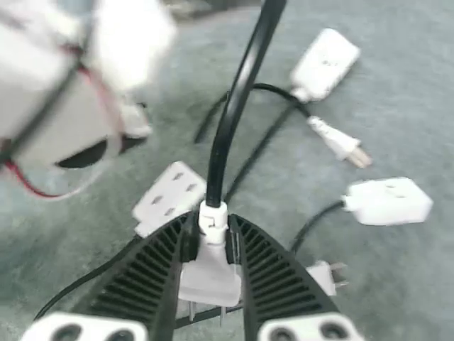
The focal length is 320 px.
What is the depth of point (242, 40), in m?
0.267
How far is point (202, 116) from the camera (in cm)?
25.1
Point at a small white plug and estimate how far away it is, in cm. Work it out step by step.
Location: (344, 145)
Opposite edges: (312, 129), (371, 162)
Apparent size = √((371 − 312)² + (162 − 129)²) = 68 px
Physical size ≈ 5.2 cm
Depth = focal length × physical size / apparent size = 320 × 5.2 / 68 = 24.5 cm
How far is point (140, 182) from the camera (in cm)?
23.7
